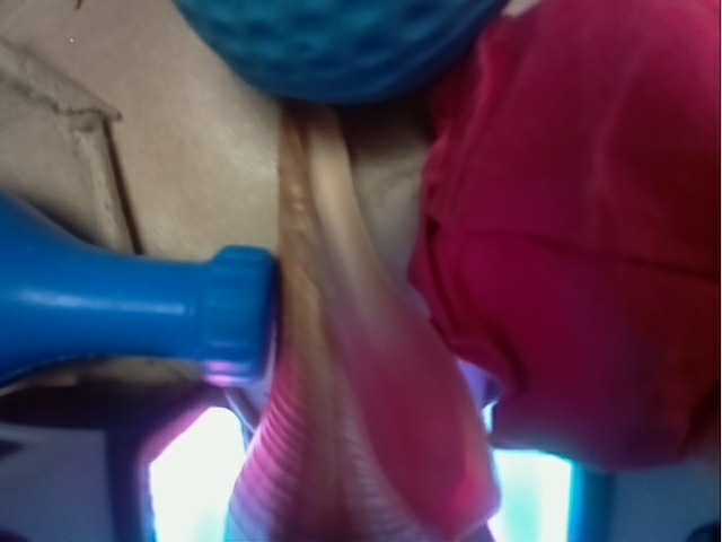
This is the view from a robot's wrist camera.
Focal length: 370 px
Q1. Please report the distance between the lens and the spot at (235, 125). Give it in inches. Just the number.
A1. 2.1

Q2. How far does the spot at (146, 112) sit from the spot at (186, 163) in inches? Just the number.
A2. 0.4

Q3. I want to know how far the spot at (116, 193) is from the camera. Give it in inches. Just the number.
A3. 2.2

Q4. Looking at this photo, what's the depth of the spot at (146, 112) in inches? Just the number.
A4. 2.1

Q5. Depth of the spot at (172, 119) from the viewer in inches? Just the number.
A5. 2.1

